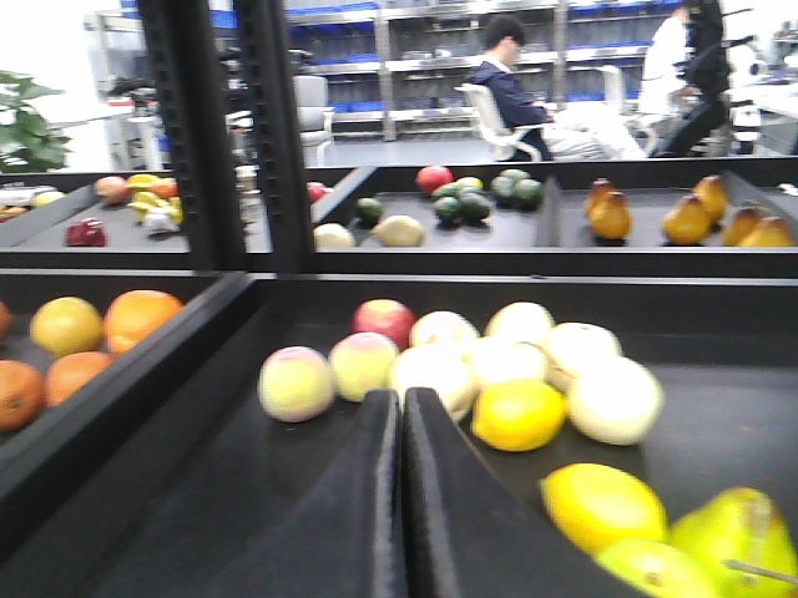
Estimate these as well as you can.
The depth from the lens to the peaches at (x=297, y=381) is 626 millimeters.
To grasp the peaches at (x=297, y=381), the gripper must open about 78 millimeters.
